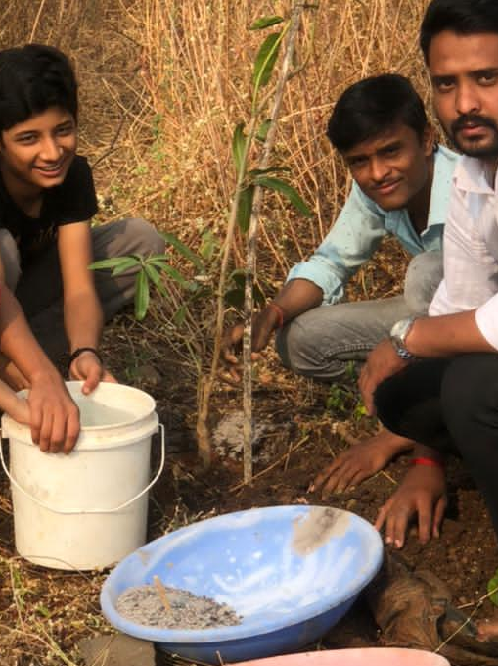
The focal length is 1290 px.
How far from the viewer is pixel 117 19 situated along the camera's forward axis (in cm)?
618

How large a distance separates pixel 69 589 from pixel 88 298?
804 millimetres

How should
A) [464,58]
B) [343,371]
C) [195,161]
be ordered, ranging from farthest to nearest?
[195,161] → [343,371] → [464,58]

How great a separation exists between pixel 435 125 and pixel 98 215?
1306mm

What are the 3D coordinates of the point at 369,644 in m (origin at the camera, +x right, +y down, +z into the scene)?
(0.25, 0.64, 2.65)

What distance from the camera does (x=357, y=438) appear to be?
3.47 metres

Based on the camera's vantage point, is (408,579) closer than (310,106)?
Yes

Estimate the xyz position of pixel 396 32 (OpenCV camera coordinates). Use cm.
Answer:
(47, -95, 411)

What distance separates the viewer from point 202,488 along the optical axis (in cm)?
332

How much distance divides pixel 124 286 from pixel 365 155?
975mm

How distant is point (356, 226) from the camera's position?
3.43 meters

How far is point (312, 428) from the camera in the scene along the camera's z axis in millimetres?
3541

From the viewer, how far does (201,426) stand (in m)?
3.30

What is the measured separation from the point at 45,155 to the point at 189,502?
95 centimetres

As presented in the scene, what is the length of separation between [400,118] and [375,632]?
1.24 m

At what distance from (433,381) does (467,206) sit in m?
0.40

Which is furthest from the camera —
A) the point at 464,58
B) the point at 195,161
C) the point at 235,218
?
the point at 195,161

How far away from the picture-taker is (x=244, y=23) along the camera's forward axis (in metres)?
4.21

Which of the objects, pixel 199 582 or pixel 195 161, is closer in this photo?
pixel 199 582

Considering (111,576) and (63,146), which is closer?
(111,576)

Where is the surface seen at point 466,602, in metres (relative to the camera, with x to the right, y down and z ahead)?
(0.47, 0.59, 2.83)

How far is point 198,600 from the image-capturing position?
264 cm

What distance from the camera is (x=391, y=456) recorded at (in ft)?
10.6
